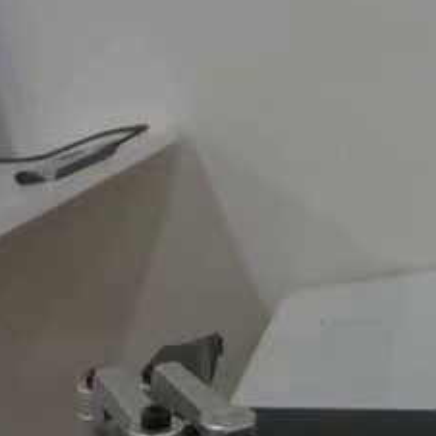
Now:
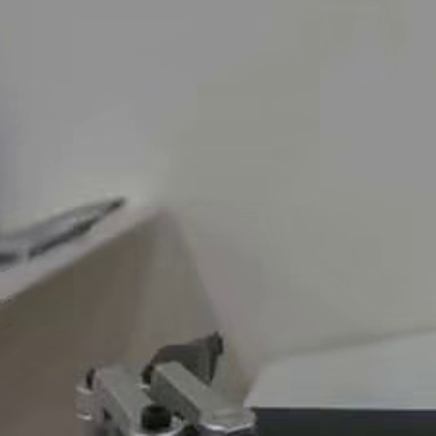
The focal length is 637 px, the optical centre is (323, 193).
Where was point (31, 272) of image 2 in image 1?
[59, 193]
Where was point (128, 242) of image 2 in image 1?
[146, 169]
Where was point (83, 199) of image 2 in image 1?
[105, 123]
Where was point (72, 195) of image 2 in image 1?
[89, 120]
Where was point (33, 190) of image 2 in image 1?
[50, 113]
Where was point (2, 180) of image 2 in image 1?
[18, 103]
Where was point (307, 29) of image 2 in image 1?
out of view
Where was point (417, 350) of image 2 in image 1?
out of view
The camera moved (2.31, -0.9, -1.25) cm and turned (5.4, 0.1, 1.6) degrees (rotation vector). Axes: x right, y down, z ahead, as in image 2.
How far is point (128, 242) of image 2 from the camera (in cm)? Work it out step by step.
In image 1: (146, 169)
Lens distortion: small
With the camera's turn undone = (146, 169) rotated by (-5.4, -0.1, -1.6) degrees = (145, 234)
Shift in x = 145 - 128 = 17 px
Pixels from centre = 145 - 323 = -178 px
Depth = (focal length * move right - pixels from centre * move ahead) / shift = (637 * 2.31 - (-178) * (-1.25)) / 17 = (1471.47 - 222.5) / 17 = 1248.97 / 17 = 73.5 cm
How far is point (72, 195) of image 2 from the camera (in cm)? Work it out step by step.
In image 1: (89, 120)
Lens distortion: small
With the camera's turn undone = (89, 120) rotated by (-5.4, -0.1, -1.6) degrees = (88, 187)
Shift in x = 88 - 72 = 16 px
Pixels from centre = 88 - 323 = -235 px
Depth = (focal length * move right - pixels from centre * move ahead) / shift = (637 * 2.31 - (-235) * (-1.25)) / 16 = (1471.47 - 293.75) / 16 = 1177.72 / 16 = 73.6 cm
